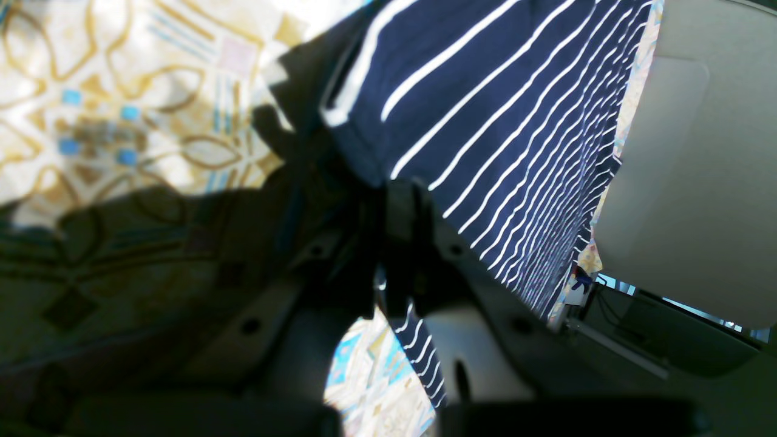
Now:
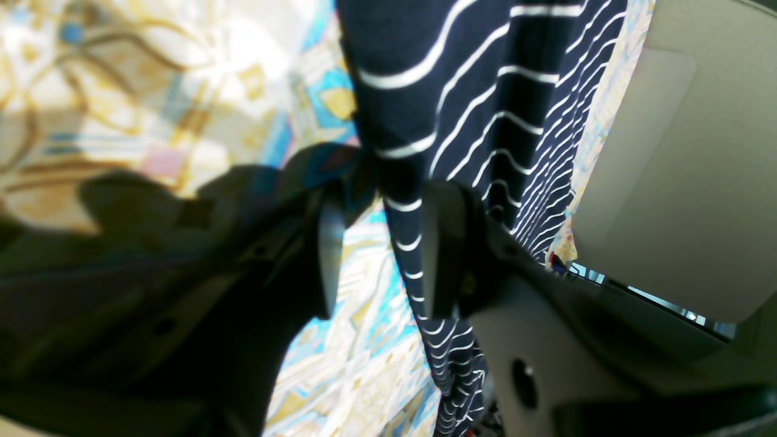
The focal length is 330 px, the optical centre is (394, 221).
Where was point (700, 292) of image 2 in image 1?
[738, 300]
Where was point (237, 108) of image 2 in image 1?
[259, 188]
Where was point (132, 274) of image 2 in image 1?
[179, 331]
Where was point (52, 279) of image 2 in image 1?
[120, 342]
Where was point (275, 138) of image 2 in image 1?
[292, 207]
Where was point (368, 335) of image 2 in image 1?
[385, 363]
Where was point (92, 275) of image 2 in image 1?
[149, 335]
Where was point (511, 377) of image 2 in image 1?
on the gripper
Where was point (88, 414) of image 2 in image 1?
on the gripper
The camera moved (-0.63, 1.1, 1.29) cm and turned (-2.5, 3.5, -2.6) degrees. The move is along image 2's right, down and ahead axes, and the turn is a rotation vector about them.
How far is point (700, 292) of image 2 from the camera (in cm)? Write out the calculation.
Same point in image 1: (738, 300)
Lens distortion: small
Corrected for the turn = (738, 300) rotated by (2.5, -3.5, 2.6) degrees = (692, 295)
Parallax in x = 692 - 700 = -8 px, too small to triangulate
Estimated depth ≈ 83.6 cm
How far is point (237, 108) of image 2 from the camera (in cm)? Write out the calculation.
Same point in image 1: (259, 188)
Lens distortion: small
Corrected for the turn = (259, 188) rotated by (2.5, -3.5, 2.6) degrees = (236, 165)
Parallax in y = 165 - 108 = 57 px
Pixels from centre = 165 - 221 = -56 px
Depth = (focal length · move down - pixels from centre · move ahead) / parallax = (330 · 1.1 - (-56) · 1.29) / 57 = (363 - (-72.24)) / 57 = 435.24 / 57 = 7.6 cm
